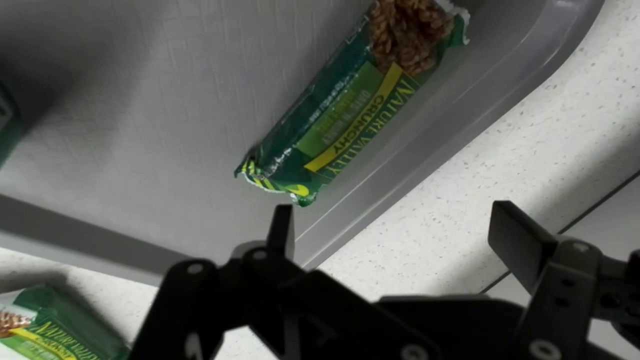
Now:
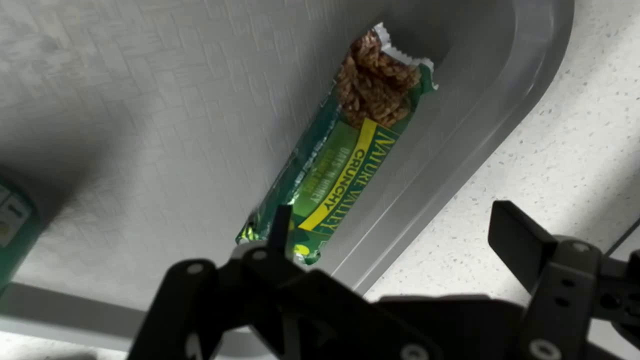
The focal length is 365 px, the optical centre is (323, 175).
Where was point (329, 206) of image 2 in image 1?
[338, 149]
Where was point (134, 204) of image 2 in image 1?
[130, 120]
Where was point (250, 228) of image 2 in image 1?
[251, 162]
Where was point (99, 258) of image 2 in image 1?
[83, 174]
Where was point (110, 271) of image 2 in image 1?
[94, 189]
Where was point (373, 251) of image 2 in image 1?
[364, 201]
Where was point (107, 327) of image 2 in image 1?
[85, 247]
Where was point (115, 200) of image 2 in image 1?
[109, 113]
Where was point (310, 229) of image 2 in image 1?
[314, 170]
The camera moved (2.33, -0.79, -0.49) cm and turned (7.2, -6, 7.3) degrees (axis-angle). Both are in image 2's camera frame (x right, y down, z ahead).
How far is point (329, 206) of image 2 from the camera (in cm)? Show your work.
In image 1: (338, 149)
Lens distortion: small
Without the rotation = (338, 149) rotated by (-7.2, 6, -7.3) degrees = (376, 191)
Parallax in x = 376 − 329 = 47 px
Pixels from centre = 376 − 323 = 53 px
Depth = (focal length × move right − pixels from centre × move ahead) / parallax = (365 × 2.33 − 53 × (-0.49)) / 47 = (850.45 − (-25.97)) / 47 = 876.42 / 47 = 18.6 cm
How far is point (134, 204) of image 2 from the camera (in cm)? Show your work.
In image 1: (130, 120)
Lens distortion: small
Without the rotation = (130, 120) rotated by (-7.2, 6, -7.3) degrees = (175, 189)
Parallax in x = 175 − 134 = 41 px
Pixels from centre = 175 − 323 = -148 px
Depth = (focal length × move right − pixels from centre × move ahead) / parallax = (365 × 2.33 − (-148) × (-0.49)) / 41 = (850.45 − 72.52) / 41 = 777.93 / 41 = 19.0 cm
